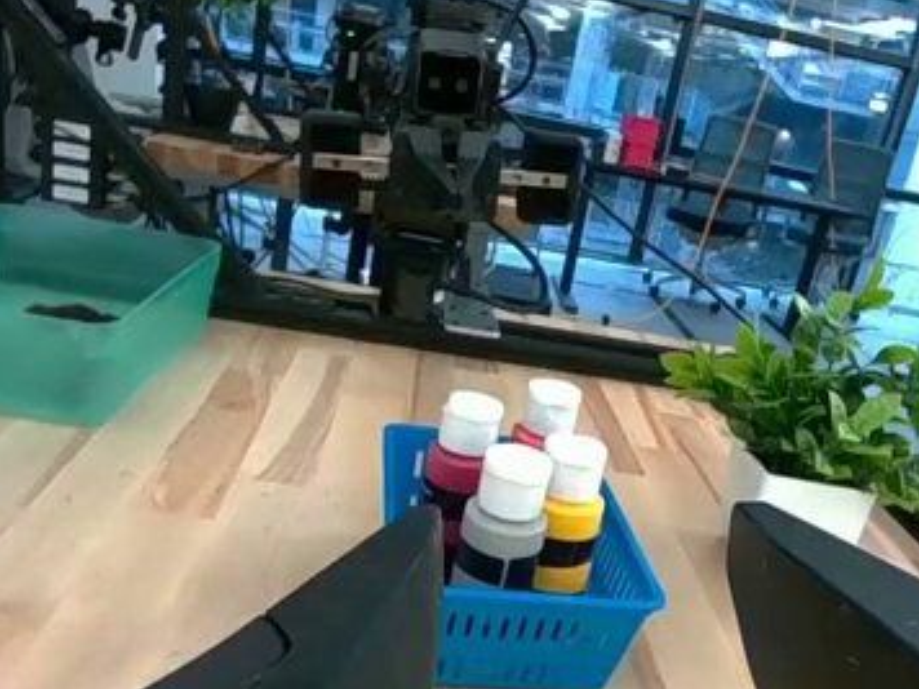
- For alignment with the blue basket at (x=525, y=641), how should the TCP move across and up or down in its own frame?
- 1.2 cm left, 14.9 cm down.
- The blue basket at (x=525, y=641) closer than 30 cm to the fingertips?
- Yes.
